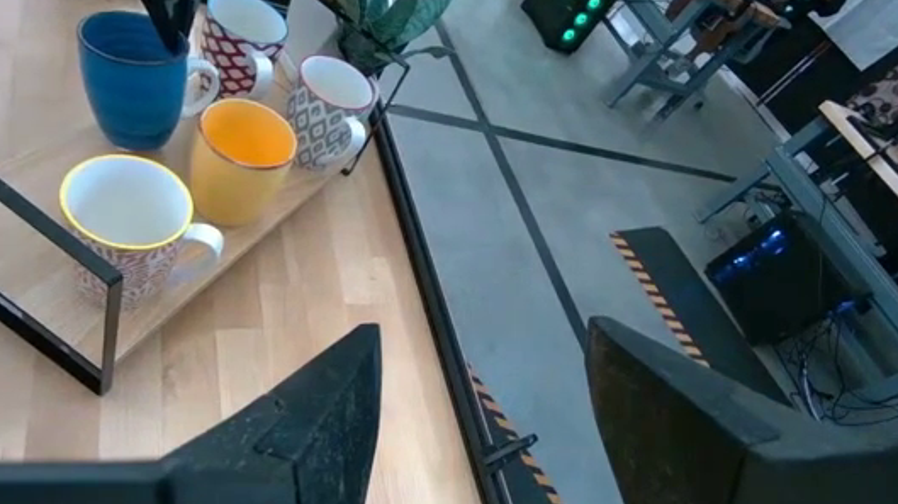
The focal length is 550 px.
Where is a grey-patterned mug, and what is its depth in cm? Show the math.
Pixel: (331, 99)
Endpoints: (315, 169), (341, 60)
Size in the image = sqrt((341 - 315)^2 + (169 - 60)^2) = 112 px
Real size: about 12.0 cm
Distance from the camera = focal length * real size / size in the image = 550 * 12.0 / 112 = 58.9 cm
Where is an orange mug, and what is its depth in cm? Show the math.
Pixel: (245, 143)
Endpoints: (225, 224), (256, 102)
Size in the image = sqrt((256 - 225)^2 + (224 - 102)^2) = 126 px
Real size: about 11.6 cm
Distance from the camera = focal length * real size / size in the image = 550 * 11.6 / 126 = 50.6 cm
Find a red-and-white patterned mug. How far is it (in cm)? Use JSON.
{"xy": [245, 28], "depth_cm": 55.2}
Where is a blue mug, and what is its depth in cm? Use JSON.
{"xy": [136, 77], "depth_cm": 45.6}
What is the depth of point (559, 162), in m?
2.553
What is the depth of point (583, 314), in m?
2.015
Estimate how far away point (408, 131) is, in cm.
216.1
